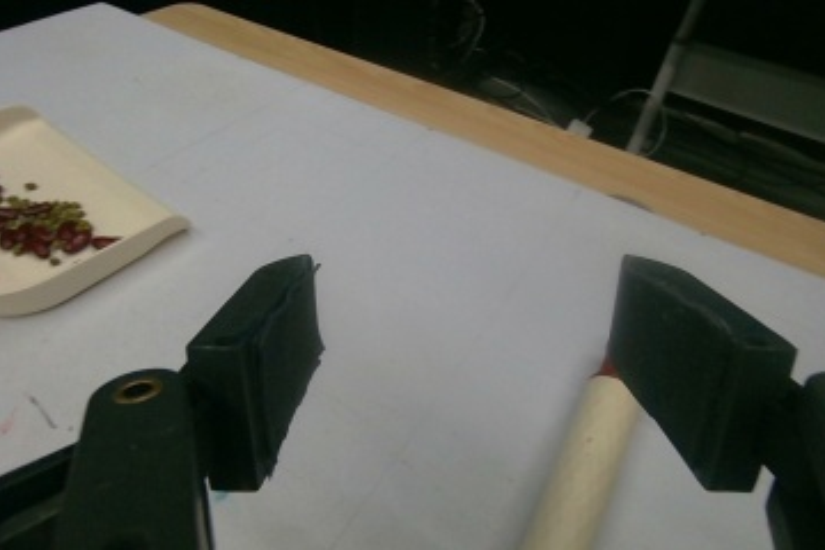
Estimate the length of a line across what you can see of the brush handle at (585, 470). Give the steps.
True size ≈ 2.3 cm
Opposite edges: (558, 459), (615, 482)
Size in the image = √((615 - 558)² + (482 - 459)²) = 61 px
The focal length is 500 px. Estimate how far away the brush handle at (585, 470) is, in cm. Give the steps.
Depth = focal length × true size / size in the image = 500 × 2.3 / 61 = 18.9 cm
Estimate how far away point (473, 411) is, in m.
0.216
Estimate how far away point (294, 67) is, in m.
0.462
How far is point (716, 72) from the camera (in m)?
1.341
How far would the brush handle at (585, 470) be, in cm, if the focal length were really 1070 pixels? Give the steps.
Depth = focal length × true size / size in the image = 1070 × 2.3 / 61 = 40.3 cm
